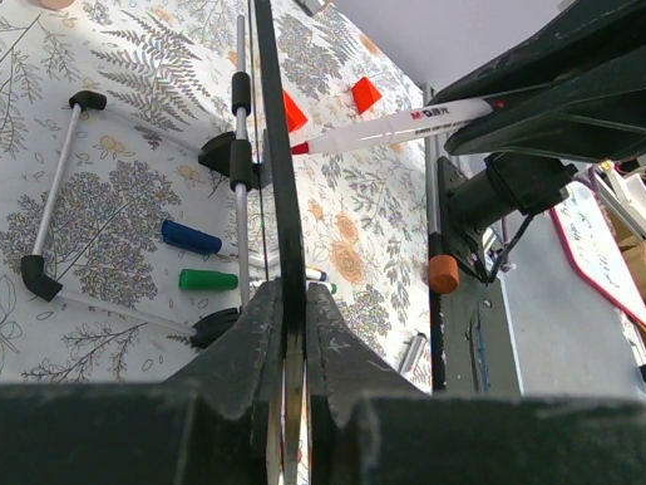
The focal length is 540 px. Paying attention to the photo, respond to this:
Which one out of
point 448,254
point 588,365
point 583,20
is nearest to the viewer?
point 583,20

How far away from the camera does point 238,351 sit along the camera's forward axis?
3.66 inches

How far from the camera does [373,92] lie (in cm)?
67.1

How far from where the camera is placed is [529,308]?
0.708 meters

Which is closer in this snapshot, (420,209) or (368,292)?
(368,292)

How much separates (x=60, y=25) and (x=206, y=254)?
19.8 centimetres

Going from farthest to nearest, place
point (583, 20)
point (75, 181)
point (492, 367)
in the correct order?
1. point (492, 367)
2. point (75, 181)
3. point (583, 20)

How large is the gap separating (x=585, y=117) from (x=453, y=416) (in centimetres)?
19.0

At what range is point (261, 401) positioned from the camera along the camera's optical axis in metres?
0.071

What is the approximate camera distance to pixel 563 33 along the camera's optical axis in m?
0.182

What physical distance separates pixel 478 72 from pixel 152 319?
0.217 metres

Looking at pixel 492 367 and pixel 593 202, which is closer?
pixel 492 367

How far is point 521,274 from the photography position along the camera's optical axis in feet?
2.460

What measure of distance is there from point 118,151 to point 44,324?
137 mm

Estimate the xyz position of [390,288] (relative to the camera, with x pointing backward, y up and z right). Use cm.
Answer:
(-50.4, -4.2, 6.2)

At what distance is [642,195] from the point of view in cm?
154.0

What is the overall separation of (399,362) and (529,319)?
1.004ft

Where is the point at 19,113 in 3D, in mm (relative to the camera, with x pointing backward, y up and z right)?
(-313, 77, -182)

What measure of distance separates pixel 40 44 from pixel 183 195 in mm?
139

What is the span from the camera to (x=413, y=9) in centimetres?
83.0

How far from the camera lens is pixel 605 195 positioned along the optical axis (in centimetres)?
144.1

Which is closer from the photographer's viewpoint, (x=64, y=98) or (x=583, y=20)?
(x=583, y=20)

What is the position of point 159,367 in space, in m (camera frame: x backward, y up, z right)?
(-0.296, -0.069, -0.090)
